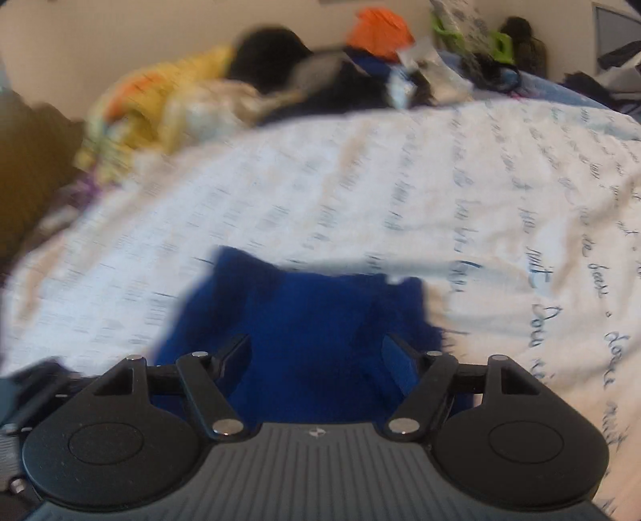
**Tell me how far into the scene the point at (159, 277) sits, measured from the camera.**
Looks like 31.9 centimetres.

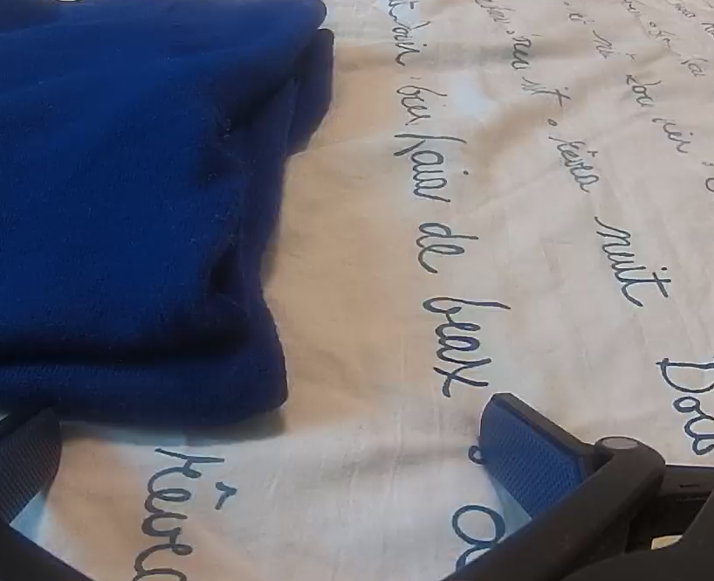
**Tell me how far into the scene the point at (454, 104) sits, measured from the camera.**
Looks like 28.4 centimetres.

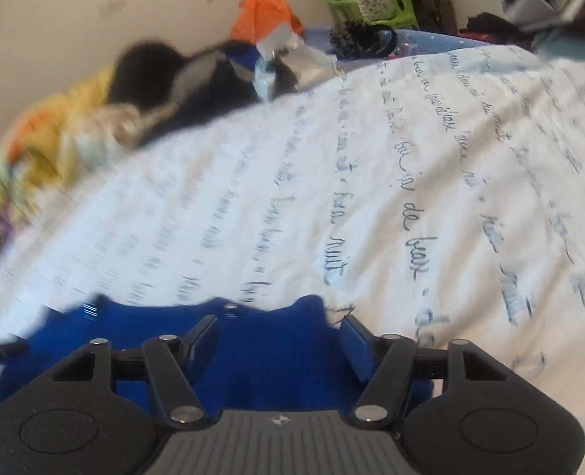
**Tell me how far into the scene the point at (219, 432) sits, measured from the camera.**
Looks like 5.0 centimetres.

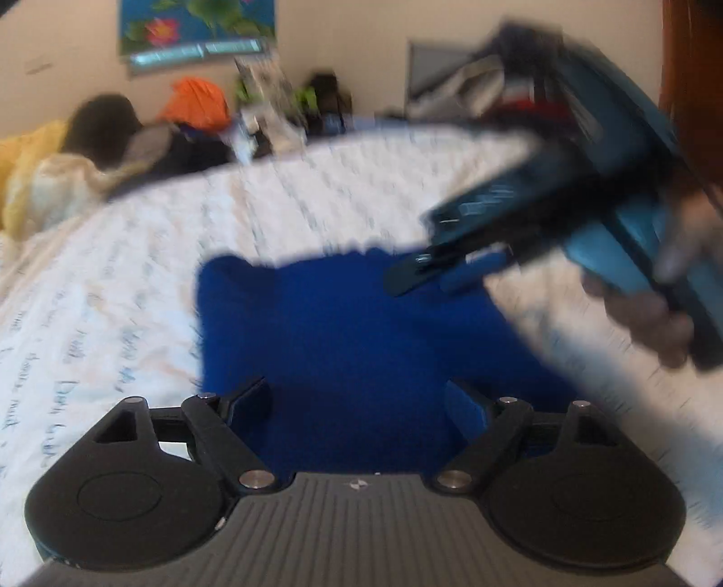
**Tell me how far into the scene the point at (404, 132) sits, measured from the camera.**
Looks like 79.8 centimetres.

